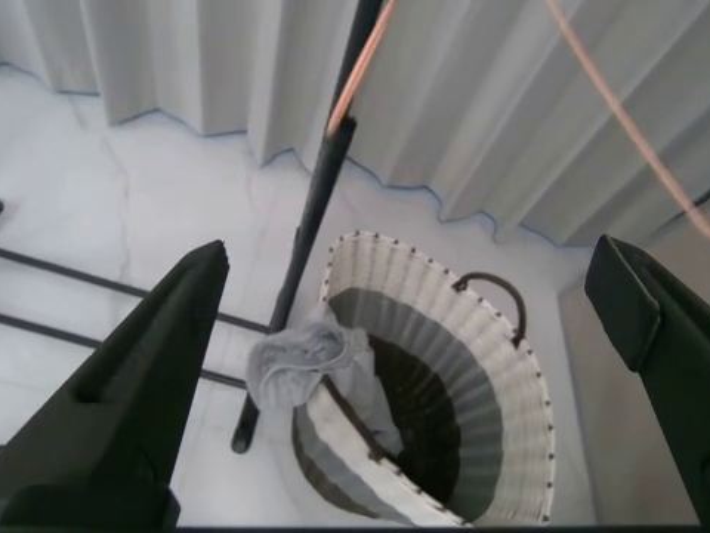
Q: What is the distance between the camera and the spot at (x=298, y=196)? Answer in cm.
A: 140
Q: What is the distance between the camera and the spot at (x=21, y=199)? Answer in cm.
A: 117
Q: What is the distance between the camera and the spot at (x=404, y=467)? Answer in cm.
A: 105
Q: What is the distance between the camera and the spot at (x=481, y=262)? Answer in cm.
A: 146
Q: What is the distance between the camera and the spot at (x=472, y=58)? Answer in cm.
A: 111
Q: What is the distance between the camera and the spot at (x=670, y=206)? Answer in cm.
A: 134
